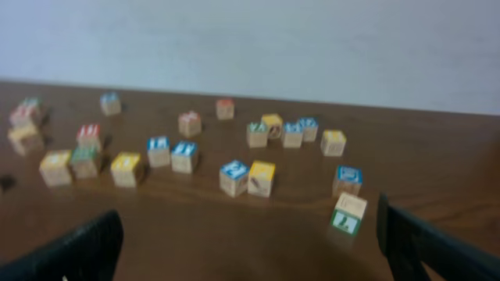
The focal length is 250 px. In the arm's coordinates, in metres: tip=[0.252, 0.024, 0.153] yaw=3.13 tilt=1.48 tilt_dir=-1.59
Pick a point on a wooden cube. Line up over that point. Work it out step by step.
Wooden cube: pixel (233, 175)
Where the gripper would land: below the picture
Gap right in the picture: about -0.017 m
Gap up in the picture: about 0.195 m
Picture right, in the arm's axes = (cos(yaw), sin(yaw)) = (cos(3.13), sin(3.13)) = (-1.000, 0.012)
Picture up, in the arm's axes = (-sin(yaw), cos(yaw)) = (-0.012, -1.000)
Move = gap right * picture right + gap up * picture up = -0.017 * (-1.000, 0.012) + 0.195 * (-0.012, -1.000) = (0.015, -0.195) m
New position = tip + move = (0.252, 0.024) + (0.015, -0.195) = (0.267, -0.171) m
Length of the move = sqrt(0.015^2 + (-0.195)^2) = 0.196 m
Lined up before the move (within 0.02 m)? 0.196 >= 0.02, so no
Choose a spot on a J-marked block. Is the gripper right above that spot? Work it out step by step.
J-marked block: pixel (348, 182)
Where the gripper would land: below the picture
Gap right in the picture: about 0.130 m
Gap up in the picture: about 0.190 m
Picture right, in the arm's axes = (cos(yaw), sin(yaw)) = (cos(3.13), sin(3.13)) = (-1.000, 0.012)
Picture up, in the arm's axes = (-sin(yaw), cos(yaw)) = (-0.012, -1.000)
Move = gap right * picture right + gap up * picture up = 0.130 * (-1.000, 0.012) + 0.190 * (-0.012, -1.000) = (-0.132, -0.188) m
New position = tip + move = (0.252, 0.024) + (-0.132, -0.188) = (0.120, -0.164) m
Length of the move = sqrt((-0.132)^2 + (-0.188)^2) = 0.230 m
Lined up (within 0.02 m)? 0.230 >= 0.02, so no
